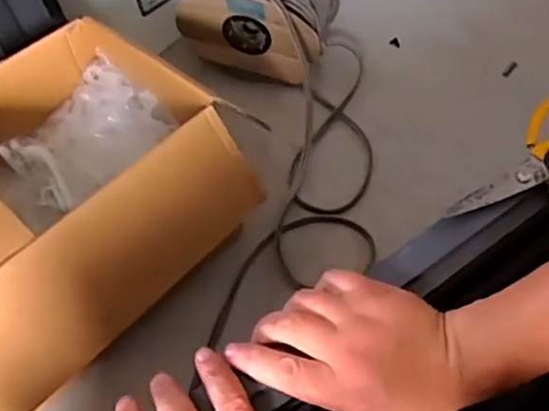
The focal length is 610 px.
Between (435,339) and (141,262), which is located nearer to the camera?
(435,339)

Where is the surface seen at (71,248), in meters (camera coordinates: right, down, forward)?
(-0.210, 0.043, 0.657)

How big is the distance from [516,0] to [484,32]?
0.105 metres

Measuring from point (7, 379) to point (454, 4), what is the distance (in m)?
1.209

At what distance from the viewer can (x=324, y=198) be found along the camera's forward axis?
40.64 inches

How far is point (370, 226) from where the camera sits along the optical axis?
38.53 inches

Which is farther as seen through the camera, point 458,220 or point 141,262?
point 141,262

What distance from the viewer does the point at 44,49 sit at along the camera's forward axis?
866 mm

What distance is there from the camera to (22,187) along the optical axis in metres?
0.869

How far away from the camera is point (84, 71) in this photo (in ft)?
3.003

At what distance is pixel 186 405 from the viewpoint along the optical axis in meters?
0.376

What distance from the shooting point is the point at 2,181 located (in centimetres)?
88.3

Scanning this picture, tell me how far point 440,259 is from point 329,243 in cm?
49.1

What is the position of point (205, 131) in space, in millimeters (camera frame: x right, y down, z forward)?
(-83, -91, 743)

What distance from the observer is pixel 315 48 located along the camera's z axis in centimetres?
109.6

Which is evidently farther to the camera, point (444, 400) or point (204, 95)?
point (204, 95)

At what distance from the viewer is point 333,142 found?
108.6 cm

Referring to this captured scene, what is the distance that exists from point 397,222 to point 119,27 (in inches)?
27.20

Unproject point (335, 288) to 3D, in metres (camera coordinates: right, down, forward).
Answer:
(0.042, 0.056, 0.418)

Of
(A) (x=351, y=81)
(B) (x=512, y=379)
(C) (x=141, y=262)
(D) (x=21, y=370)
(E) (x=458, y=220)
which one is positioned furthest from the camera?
(A) (x=351, y=81)

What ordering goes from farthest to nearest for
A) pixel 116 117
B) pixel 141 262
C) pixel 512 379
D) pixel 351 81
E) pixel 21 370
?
pixel 351 81, pixel 116 117, pixel 141 262, pixel 21 370, pixel 512 379

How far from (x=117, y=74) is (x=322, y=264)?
1.346 feet

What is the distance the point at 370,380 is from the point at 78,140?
2.006ft
